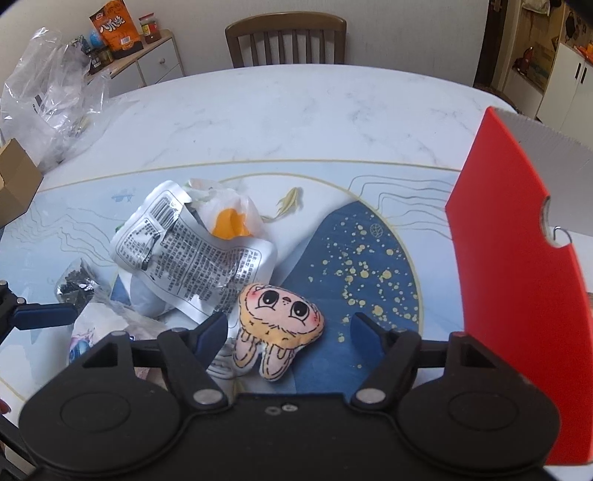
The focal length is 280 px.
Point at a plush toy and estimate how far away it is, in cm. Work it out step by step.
Position in the image: (278, 323)
Opposite edges: (240, 326), (311, 342)
Span in the image = sqrt((311 - 240)^2 + (342 - 326)^2) = 73 px
Real span ≈ 4.2 cm
Distance = focal length * real span / span in the image = 280 * 4.2 / 73 = 16.1 cm
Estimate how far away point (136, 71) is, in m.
0.667
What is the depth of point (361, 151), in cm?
26.9
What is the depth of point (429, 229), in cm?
21.0
